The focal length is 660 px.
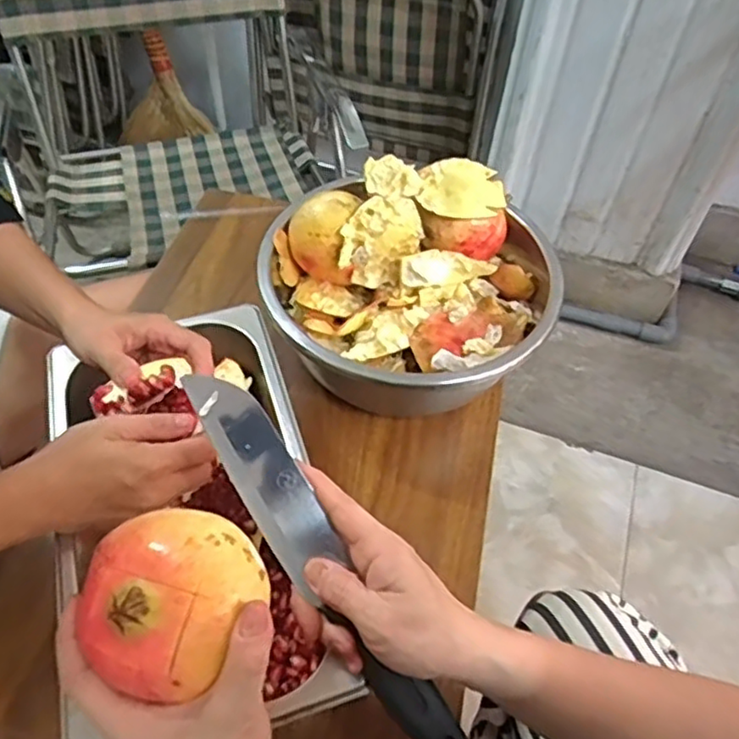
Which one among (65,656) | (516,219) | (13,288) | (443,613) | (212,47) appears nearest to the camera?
(65,656)

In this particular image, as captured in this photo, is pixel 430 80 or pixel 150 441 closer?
pixel 150 441

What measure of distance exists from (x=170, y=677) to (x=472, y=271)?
0.417m

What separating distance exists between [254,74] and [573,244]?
29.63 inches

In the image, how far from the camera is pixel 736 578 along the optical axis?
3.318 ft

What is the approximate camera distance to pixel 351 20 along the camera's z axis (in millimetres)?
1185

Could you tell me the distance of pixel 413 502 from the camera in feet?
1.858

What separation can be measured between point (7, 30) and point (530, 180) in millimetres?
896

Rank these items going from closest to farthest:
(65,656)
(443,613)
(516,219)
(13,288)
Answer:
(65,656)
(443,613)
(13,288)
(516,219)

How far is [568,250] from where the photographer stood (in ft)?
4.088

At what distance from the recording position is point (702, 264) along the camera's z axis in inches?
53.94

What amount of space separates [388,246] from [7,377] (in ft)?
1.411

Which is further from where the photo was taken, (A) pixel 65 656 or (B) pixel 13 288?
(B) pixel 13 288

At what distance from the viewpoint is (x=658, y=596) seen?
996 millimetres

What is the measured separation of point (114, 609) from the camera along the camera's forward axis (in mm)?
303

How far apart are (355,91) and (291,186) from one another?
0.344 metres

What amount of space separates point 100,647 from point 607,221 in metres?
1.092

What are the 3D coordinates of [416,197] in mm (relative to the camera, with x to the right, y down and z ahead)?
(43, -157, 593)

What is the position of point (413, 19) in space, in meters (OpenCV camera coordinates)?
(0.078, -0.624, 1.141)

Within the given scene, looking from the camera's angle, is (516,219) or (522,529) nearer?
(516,219)

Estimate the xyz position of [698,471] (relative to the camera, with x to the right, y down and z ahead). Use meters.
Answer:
(0.552, 0.170, 1.109)

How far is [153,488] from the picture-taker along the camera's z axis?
1.390 ft

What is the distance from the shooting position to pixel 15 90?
40.80 inches
